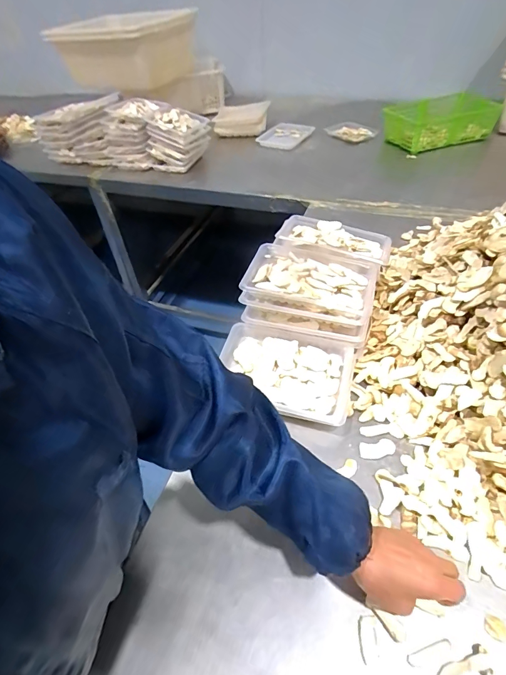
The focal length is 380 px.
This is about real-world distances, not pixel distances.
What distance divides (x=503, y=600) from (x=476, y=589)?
2.8 centimetres

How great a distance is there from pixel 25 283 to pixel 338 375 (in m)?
0.503

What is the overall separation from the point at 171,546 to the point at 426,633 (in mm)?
300

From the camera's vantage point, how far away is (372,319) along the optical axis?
0.697 metres

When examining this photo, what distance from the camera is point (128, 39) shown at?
158.8 centimetres

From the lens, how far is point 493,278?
54.1cm

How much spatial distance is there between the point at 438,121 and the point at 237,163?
78.8cm

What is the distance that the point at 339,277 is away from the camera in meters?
0.650

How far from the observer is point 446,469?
505 millimetres

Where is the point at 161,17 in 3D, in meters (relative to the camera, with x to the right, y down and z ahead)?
(-0.388, -1.362, 1.608)

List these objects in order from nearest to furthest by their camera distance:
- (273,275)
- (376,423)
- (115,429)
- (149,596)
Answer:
(115,429) < (149,596) < (376,423) < (273,275)

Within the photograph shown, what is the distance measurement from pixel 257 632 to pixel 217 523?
0.412 feet

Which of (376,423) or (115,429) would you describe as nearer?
(115,429)

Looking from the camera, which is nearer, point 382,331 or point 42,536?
point 42,536

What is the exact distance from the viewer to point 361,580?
380 millimetres

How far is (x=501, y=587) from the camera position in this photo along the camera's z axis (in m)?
0.426

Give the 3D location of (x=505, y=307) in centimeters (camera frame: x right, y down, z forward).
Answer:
(33.5, -4.0, 50.1)

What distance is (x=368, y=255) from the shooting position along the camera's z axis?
69.3 cm

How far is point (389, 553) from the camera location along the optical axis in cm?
38.1

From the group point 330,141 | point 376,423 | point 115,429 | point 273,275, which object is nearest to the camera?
point 115,429

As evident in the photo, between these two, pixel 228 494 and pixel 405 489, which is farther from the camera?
pixel 405 489

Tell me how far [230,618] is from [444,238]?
0.752 m

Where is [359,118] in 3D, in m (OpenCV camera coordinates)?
(0.440, -0.902, 1.556)
